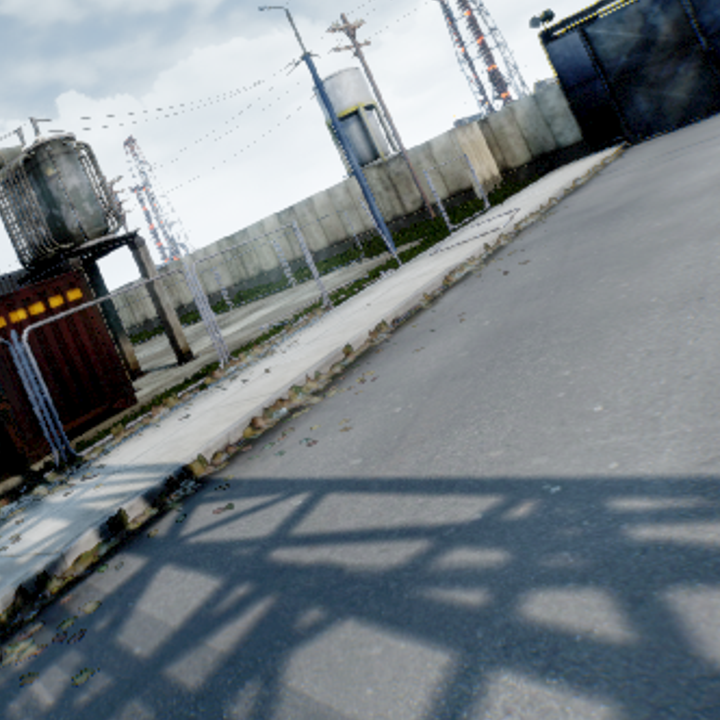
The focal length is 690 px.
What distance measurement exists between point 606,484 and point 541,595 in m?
1.02

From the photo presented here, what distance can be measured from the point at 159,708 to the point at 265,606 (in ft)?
2.81

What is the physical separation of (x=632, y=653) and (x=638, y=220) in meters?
10.6

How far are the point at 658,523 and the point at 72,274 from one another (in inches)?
475

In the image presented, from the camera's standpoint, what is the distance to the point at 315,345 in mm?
12027

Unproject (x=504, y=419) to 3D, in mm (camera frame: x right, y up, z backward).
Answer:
(1103, -420, -6043)

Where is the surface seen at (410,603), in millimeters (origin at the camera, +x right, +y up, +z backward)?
(222, -1234, -4040)

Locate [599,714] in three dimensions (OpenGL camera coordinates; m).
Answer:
(0.81, -1.22, -2.94)

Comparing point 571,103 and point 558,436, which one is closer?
point 558,436

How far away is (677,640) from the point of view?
3.15 meters

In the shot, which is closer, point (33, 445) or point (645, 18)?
point (33, 445)

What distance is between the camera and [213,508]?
264 inches

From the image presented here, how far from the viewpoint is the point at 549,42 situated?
31.6 m

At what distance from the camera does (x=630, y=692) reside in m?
2.99

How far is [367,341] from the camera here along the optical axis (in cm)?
1136

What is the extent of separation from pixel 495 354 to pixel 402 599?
168 inches

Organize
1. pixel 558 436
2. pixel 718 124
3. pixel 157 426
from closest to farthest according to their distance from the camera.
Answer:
pixel 558 436
pixel 157 426
pixel 718 124

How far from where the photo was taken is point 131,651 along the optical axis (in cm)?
466

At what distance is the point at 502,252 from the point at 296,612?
12.0 m

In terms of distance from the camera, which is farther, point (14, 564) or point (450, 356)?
point (450, 356)

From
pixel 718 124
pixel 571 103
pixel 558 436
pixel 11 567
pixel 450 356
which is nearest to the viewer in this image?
pixel 558 436

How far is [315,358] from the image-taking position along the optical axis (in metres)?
10.8

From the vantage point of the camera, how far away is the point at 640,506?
4.13m
